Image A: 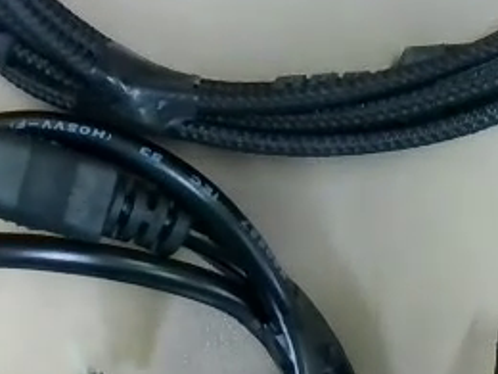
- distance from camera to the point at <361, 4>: 13 cm
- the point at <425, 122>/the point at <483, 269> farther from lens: The point at <483, 269>
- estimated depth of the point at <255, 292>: 14 cm
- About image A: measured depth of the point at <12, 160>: 11 cm
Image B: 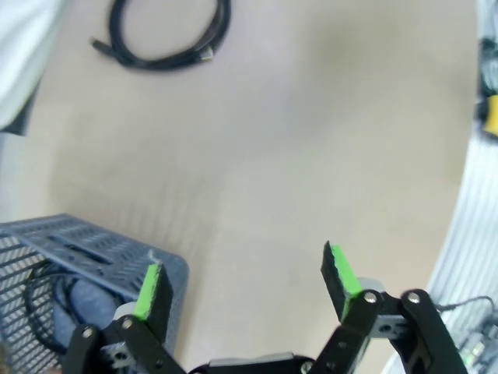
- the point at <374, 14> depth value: 28 cm
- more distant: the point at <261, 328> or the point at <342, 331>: The point at <261, 328>
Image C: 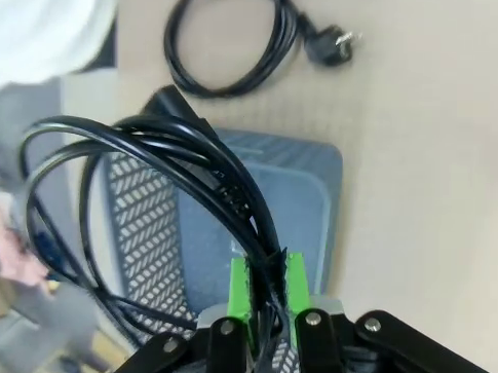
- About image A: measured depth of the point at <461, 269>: 15 cm
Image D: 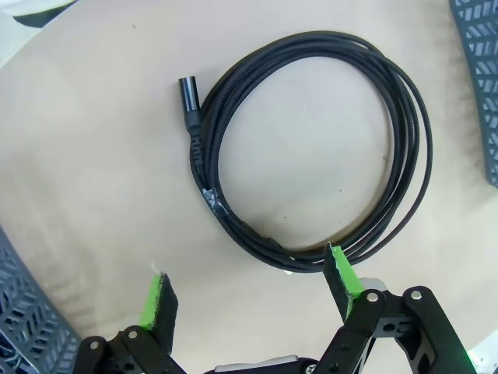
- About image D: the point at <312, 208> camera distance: 21 cm
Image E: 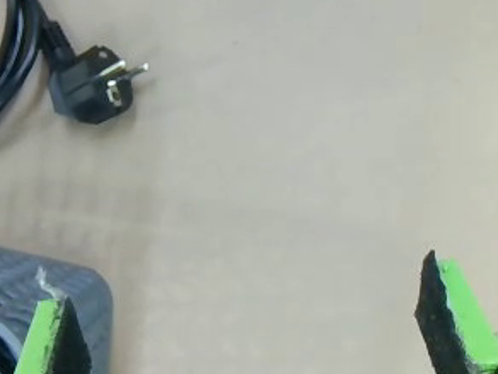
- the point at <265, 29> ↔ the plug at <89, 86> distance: 10 cm
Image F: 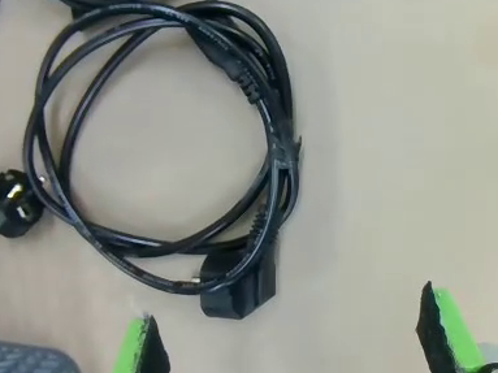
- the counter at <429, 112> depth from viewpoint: 25 cm
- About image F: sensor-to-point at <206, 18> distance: 23 cm
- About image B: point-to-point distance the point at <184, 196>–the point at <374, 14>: 32 cm
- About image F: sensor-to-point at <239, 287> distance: 24 cm
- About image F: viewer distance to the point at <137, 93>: 26 cm
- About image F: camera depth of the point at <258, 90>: 24 cm
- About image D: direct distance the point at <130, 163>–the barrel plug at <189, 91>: 7 cm
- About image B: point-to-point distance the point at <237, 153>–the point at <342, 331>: 24 cm
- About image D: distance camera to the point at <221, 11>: 16 cm
